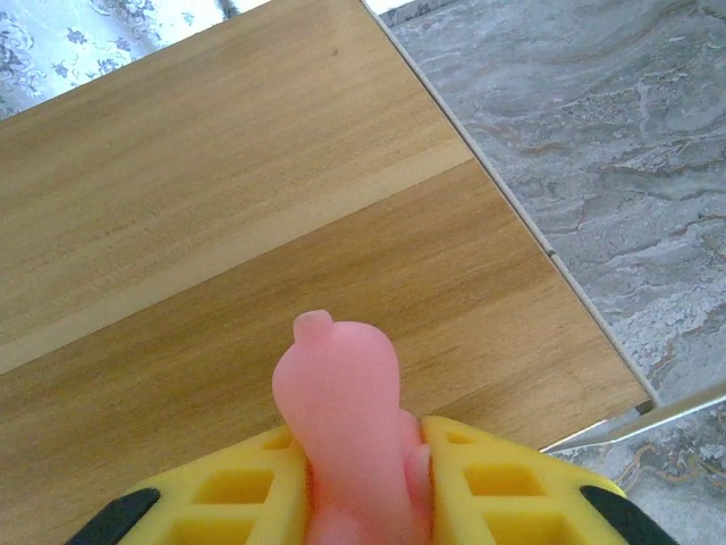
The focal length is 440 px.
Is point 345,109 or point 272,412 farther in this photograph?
point 345,109

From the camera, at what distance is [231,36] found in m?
0.182

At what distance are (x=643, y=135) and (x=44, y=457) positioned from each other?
0.376m

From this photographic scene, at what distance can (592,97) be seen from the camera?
0.336 metres

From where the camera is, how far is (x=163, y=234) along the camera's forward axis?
0.143 meters

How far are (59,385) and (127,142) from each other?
91mm

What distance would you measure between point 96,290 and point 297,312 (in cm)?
6.8

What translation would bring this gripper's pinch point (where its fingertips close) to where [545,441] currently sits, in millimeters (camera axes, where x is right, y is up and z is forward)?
(39, -2, 4)

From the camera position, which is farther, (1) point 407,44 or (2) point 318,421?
(1) point 407,44

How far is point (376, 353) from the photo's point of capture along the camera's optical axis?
0.076 meters

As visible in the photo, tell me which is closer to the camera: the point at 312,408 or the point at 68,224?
the point at 312,408

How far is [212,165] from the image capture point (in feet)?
0.499

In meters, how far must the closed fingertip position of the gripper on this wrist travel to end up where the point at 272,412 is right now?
0.030

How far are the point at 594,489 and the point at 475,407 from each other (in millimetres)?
41

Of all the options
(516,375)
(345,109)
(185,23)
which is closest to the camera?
(516,375)

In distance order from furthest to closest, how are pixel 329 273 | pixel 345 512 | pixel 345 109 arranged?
1. pixel 345 109
2. pixel 329 273
3. pixel 345 512

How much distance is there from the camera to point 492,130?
33.9 cm

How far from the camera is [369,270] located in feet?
0.404

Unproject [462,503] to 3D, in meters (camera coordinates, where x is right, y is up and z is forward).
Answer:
(0.013, -0.031, 0.060)

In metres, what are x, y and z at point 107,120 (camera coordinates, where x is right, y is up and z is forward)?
(-0.102, 0.060, 0.173)

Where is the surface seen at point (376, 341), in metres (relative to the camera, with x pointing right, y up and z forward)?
(0.002, -0.012, 0.078)

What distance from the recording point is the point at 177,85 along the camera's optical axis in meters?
0.174

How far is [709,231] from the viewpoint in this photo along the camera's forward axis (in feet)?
0.902

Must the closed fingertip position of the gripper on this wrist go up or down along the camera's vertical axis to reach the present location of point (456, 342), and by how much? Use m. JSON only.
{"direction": "up", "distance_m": 0.018}

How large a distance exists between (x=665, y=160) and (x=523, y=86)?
0.388ft

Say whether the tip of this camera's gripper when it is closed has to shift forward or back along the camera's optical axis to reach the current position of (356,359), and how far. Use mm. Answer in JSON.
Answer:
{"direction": "back", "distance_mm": 19}

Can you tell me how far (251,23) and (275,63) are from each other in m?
0.030
